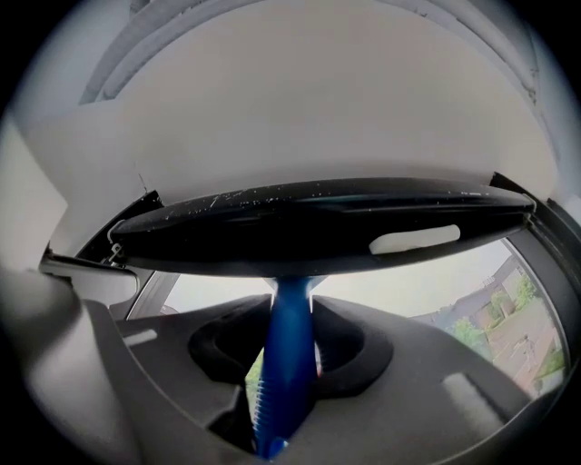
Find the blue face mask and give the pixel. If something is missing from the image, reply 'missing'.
missing
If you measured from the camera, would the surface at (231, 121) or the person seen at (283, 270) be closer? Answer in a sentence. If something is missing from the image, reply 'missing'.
missing
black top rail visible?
Yes.
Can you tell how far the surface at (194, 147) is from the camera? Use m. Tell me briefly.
Roughly 0.176 meters.
